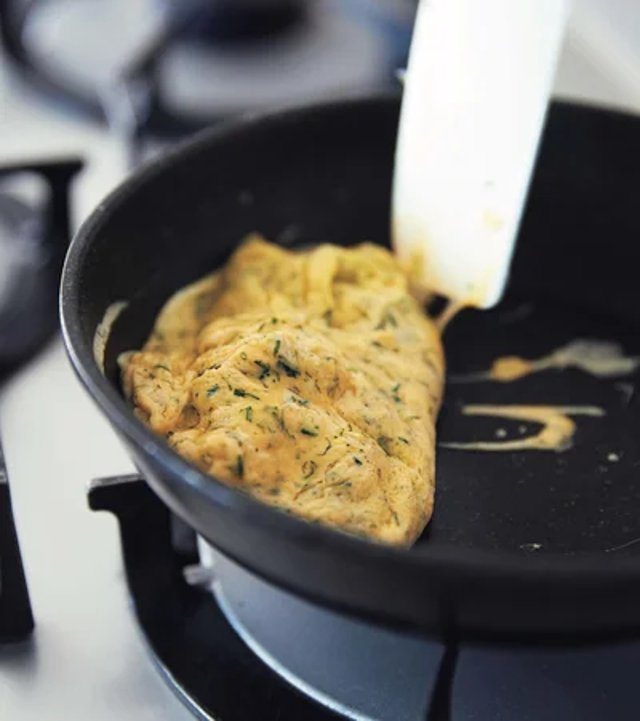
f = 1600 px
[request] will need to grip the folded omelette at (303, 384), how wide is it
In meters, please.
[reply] 0.100 m wide.
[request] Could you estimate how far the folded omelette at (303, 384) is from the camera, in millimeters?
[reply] Approximately 504 mm.
